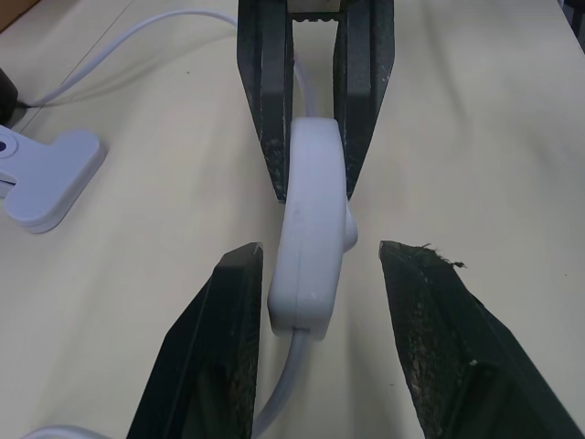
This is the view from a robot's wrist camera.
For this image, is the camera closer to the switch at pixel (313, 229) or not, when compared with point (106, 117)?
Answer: yes
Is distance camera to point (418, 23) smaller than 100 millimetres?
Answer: no
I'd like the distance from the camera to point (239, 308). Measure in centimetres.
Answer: Estimated at 7.4 centimetres.
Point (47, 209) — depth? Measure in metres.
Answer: I'd say 0.204 metres.
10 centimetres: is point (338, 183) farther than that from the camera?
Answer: no
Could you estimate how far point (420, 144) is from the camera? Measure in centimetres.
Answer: Close to 19.4 centimetres.
